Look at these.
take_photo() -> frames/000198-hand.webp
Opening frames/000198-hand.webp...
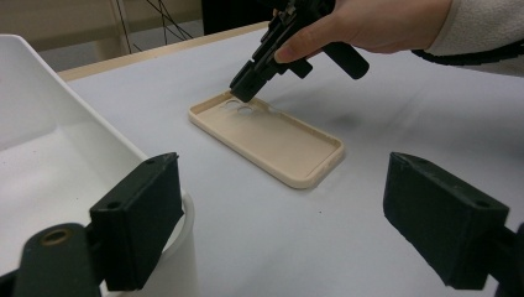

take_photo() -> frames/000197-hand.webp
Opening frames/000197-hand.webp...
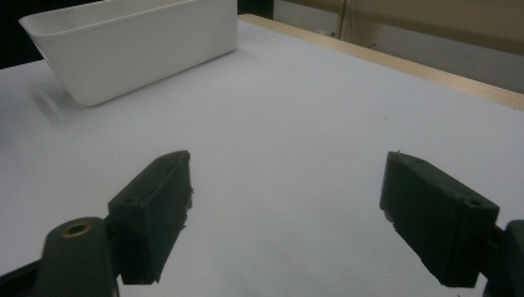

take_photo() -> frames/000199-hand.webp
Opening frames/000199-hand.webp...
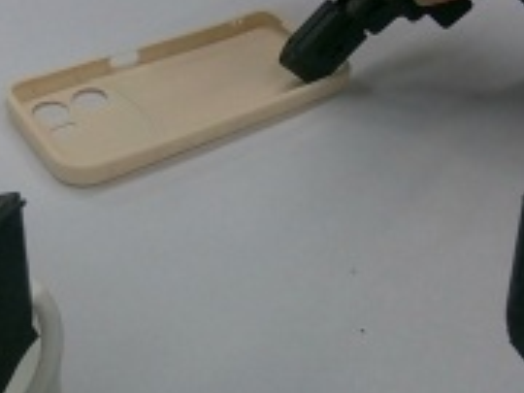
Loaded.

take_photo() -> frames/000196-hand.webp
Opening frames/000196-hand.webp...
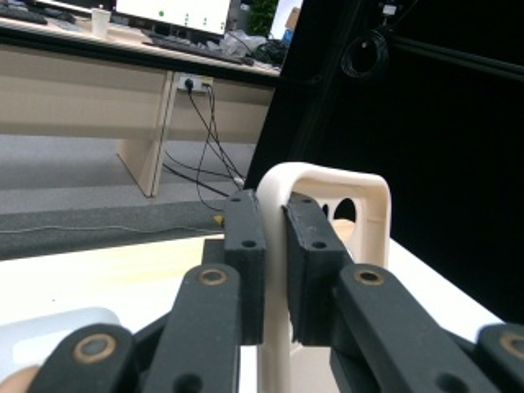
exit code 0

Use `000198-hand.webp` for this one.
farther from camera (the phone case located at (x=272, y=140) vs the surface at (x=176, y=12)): the surface at (x=176, y=12)
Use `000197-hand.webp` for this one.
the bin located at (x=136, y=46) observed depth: 0.340 m
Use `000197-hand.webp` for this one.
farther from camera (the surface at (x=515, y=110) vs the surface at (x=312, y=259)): the surface at (x=515, y=110)
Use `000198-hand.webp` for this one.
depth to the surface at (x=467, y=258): 0.067 m
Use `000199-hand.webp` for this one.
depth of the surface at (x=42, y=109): 0.310 m
